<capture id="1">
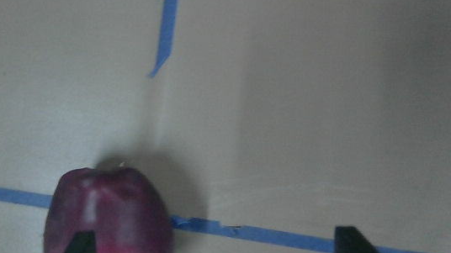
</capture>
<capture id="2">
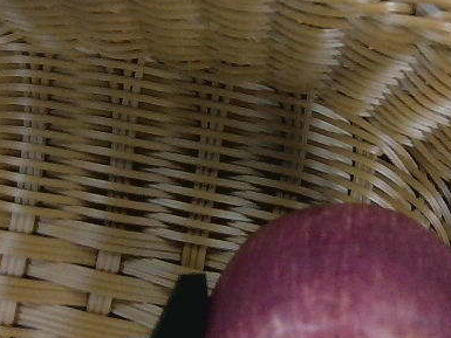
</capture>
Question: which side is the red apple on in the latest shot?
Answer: Right

